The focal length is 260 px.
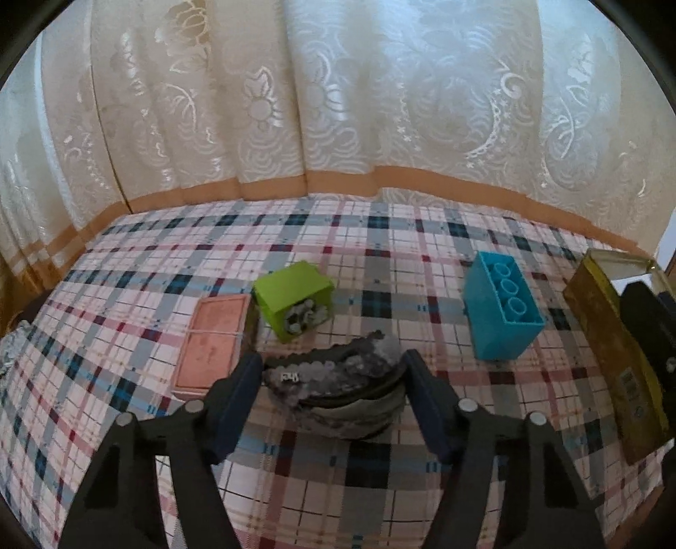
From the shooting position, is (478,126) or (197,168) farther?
(197,168)

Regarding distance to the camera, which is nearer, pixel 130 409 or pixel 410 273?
pixel 130 409

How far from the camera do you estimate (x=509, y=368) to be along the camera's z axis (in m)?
0.134

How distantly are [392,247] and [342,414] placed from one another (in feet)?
0.536

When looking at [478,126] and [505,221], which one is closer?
[478,126]

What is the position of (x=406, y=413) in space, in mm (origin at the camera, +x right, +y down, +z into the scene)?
(41, 67, 123)

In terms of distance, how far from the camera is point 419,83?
195mm

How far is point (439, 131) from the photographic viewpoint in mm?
226

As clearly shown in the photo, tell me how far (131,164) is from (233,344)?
0.345 m

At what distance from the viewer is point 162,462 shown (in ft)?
0.323

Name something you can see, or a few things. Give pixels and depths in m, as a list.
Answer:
- green block [294, 298]: 0.144 m
- checked desk [380, 262]: 0.207 m
- grey sequinned round pouch [342, 389]: 0.096 m

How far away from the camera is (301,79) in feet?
0.616

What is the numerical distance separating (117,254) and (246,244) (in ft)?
0.642

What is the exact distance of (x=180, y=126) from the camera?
0.231 m

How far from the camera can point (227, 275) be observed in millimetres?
205

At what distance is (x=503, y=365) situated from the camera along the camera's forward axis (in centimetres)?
13.6

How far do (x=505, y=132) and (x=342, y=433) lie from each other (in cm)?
30.9

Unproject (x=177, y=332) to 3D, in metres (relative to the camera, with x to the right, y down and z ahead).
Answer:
(-0.112, 0.032, 0.164)
